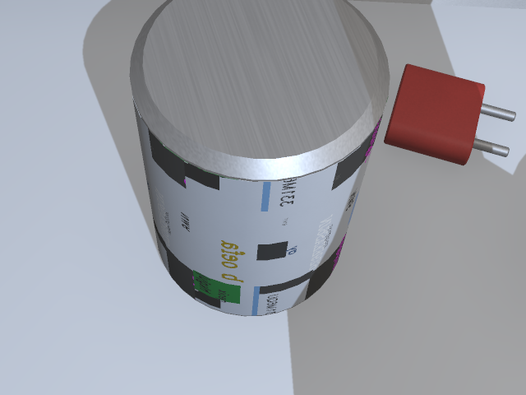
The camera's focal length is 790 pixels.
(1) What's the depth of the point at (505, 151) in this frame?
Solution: 33.2 centimeters
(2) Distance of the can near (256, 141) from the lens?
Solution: 20.9 centimeters
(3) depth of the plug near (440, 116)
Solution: 33.4 centimeters
